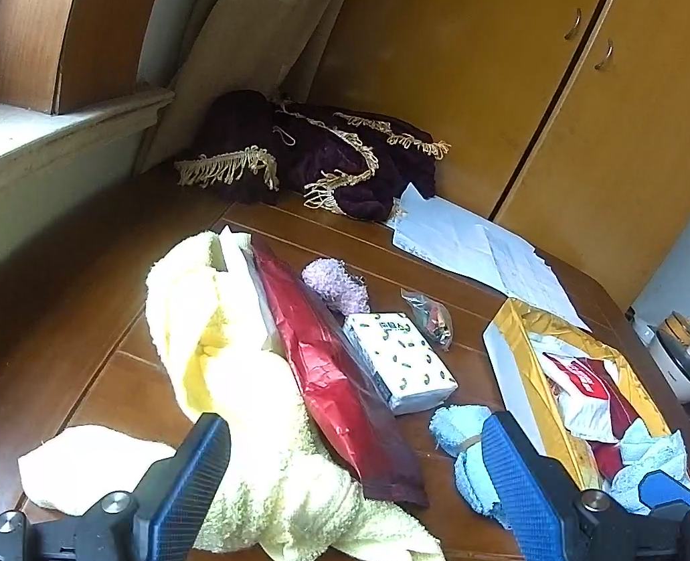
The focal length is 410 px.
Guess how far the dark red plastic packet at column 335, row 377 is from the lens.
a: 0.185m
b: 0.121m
a
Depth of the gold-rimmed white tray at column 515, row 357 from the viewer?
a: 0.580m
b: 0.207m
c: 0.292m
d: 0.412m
c
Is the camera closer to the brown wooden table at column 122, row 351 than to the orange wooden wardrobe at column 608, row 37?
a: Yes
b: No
a
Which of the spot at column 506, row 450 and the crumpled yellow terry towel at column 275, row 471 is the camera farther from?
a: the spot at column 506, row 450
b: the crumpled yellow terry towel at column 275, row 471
b
